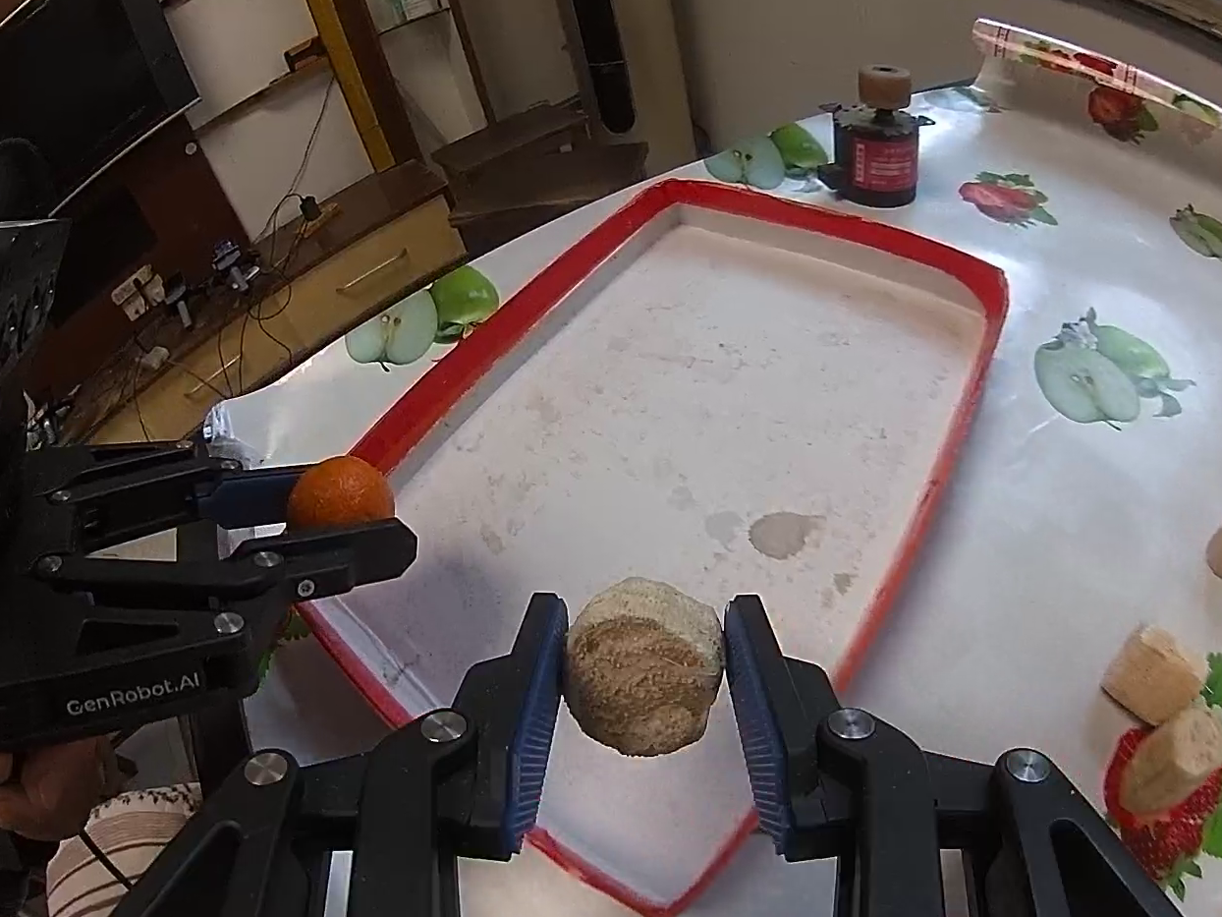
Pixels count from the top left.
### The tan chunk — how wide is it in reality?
Approx. 2.8 centimetres

